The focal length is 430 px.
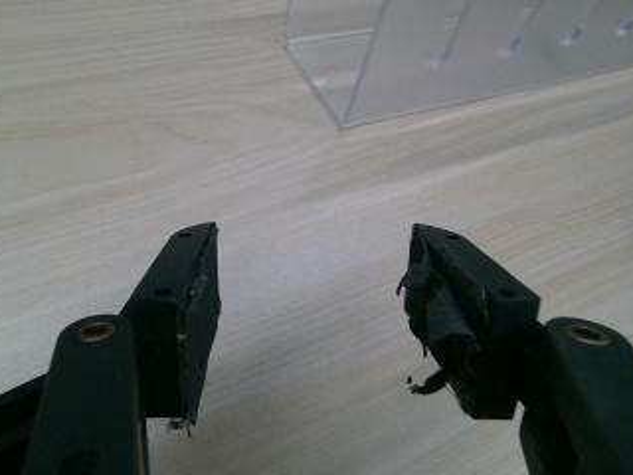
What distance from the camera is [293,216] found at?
0.161 metres

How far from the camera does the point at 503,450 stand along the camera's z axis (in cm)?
12.9

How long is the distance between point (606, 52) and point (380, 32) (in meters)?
0.157

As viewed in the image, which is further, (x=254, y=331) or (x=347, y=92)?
(x=347, y=92)

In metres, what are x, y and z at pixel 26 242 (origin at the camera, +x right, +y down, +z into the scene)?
(-0.095, 0.002, 0.131)

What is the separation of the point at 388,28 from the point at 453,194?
71mm

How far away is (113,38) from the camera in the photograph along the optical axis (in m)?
0.196

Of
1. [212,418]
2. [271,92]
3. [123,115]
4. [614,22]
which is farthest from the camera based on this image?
[614,22]

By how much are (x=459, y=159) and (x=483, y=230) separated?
0.038 m

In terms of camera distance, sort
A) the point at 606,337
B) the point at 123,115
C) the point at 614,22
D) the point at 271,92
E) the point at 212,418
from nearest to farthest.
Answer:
the point at 606,337 → the point at 212,418 → the point at 123,115 → the point at 271,92 → the point at 614,22

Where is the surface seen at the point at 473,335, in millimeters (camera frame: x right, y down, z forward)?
(28, 17, 79)

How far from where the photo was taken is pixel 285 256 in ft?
0.493

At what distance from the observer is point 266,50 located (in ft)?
0.700

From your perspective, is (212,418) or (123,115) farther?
(123,115)

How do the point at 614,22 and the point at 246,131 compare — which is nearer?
the point at 246,131

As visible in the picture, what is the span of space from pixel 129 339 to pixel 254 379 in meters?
0.066

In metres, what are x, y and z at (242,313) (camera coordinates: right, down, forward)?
(-0.024, 0.024, 0.135)

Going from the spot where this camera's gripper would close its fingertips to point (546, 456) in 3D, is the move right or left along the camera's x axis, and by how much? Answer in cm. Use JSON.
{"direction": "right", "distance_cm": 3.5}

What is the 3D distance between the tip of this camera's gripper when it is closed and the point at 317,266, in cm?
3.8

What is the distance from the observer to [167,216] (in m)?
0.149

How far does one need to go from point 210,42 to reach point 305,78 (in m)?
0.052

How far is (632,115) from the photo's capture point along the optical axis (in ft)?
0.789

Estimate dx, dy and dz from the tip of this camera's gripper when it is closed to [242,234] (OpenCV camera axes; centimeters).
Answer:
(-2.7, -0.8, 3.8)

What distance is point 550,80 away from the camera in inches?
9.36

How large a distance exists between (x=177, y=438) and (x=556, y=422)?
0.089 m

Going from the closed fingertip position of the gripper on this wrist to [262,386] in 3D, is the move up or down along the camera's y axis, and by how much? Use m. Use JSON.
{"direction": "down", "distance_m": 0.037}

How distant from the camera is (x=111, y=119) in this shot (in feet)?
0.551
